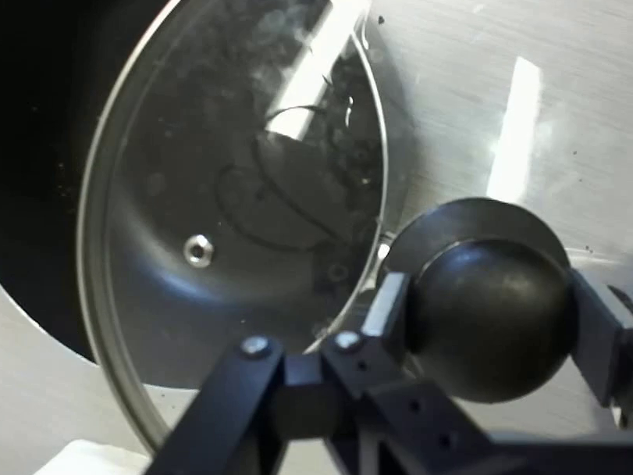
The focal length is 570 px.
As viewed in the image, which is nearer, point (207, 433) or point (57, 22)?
point (207, 433)

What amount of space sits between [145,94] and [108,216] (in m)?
0.046

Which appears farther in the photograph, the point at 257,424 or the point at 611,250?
the point at 611,250

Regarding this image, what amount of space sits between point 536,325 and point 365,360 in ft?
0.169

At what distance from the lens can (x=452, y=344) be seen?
144 millimetres

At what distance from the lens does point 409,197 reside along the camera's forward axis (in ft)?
1.203

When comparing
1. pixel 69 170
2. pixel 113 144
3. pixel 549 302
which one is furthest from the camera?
pixel 69 170

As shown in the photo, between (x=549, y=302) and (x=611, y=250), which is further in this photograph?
(x=611, y=250)

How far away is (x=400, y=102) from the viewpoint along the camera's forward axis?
0.353 meters

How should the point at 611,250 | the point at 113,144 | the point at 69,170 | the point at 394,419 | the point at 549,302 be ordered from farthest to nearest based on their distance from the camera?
the point at 69,170 → the point at 611,250 → the point at 113,144 → the point at 549,302 → the point at 394,419

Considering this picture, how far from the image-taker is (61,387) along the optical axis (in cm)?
51.3

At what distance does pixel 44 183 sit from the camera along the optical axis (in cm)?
38.7

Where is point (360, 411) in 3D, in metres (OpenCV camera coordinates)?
(0.008, 0.032, 0.105)

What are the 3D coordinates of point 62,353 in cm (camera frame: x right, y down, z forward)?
(-21.0, 9.7, 50.3)

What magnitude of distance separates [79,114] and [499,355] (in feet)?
1.127

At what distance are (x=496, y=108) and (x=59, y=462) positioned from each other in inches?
17.18

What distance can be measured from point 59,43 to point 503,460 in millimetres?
371

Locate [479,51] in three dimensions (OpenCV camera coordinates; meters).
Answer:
(0.096, -0.109, 0.329)

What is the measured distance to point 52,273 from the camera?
37.7 cm

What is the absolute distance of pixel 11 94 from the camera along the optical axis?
0.359 meters

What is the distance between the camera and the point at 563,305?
14.4 centimetres

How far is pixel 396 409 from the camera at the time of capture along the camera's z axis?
9.5 centimetres

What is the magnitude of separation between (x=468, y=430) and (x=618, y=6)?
11.72 inches
